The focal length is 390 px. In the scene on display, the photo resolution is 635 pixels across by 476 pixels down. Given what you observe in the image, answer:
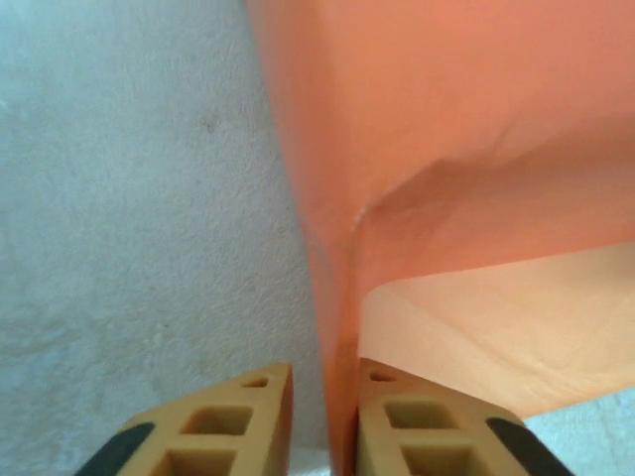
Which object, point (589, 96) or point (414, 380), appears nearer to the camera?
point (414, 380)

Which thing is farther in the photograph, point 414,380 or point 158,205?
point 158,205

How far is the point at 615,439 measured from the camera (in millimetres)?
122

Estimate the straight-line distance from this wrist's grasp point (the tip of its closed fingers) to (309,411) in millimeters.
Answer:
23

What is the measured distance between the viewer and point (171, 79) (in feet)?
0.366

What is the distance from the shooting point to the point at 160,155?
0.360 ft

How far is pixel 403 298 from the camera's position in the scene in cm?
11.5

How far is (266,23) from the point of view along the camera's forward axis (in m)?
0.116

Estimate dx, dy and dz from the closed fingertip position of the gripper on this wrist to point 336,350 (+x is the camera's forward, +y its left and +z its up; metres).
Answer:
(0.017, -0.006, 0.001)

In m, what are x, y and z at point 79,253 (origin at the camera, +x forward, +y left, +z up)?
(0.105, 0.064, -0.005)

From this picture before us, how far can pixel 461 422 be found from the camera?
0.062 m

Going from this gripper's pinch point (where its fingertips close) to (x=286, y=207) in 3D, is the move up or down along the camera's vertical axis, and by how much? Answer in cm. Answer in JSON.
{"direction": "up", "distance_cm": 4.2}

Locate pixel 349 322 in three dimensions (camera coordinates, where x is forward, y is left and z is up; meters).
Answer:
(0.112, -0.011, -0.025)

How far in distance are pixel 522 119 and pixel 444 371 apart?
3.25 inches

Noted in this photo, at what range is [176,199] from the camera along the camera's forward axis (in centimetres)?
10.9

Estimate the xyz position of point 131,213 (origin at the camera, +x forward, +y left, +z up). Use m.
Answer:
(0.108, 0.051, 0.006)

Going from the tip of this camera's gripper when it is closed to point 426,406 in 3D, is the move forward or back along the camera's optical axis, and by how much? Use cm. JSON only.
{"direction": "back", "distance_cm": 2.3}

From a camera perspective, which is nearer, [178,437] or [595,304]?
[178,437]

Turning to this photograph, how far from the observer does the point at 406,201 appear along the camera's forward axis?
11.5 centimetres

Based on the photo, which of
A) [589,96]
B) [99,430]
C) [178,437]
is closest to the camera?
[178,437]

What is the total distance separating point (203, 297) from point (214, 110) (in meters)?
0.054

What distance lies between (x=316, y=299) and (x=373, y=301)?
1.7 centimetres

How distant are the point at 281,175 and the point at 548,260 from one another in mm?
88

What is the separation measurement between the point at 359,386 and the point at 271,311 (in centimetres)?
4.2

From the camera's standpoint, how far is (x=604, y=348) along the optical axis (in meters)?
0.122

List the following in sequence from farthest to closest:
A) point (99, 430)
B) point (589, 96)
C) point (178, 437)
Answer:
point (589, 96), point (99, 430), point (178, 437)
